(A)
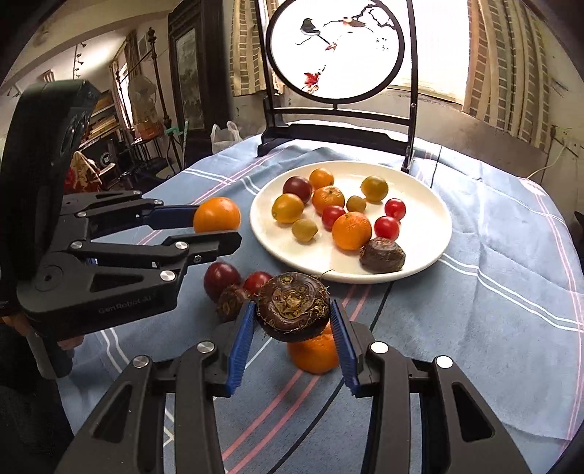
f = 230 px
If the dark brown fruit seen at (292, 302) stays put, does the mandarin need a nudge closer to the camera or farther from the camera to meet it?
closer
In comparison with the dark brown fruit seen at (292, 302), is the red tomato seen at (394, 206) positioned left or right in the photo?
right
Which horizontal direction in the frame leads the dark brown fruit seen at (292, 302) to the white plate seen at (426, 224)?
right
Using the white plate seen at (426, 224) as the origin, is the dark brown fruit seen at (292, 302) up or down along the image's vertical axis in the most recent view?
down
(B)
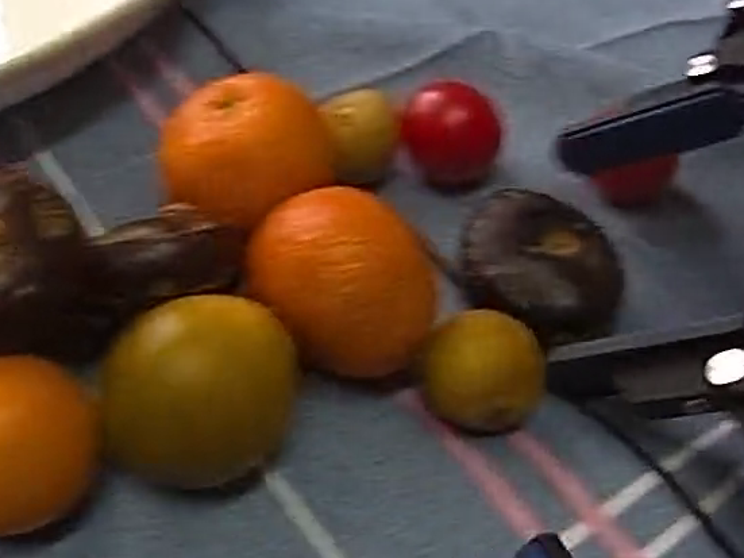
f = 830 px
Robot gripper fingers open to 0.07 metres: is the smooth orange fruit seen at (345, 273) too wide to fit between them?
no
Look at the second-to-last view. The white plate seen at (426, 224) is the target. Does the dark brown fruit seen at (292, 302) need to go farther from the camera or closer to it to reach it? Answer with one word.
farther
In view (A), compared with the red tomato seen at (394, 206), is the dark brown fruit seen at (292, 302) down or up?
down
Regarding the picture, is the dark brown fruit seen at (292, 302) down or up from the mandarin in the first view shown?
down
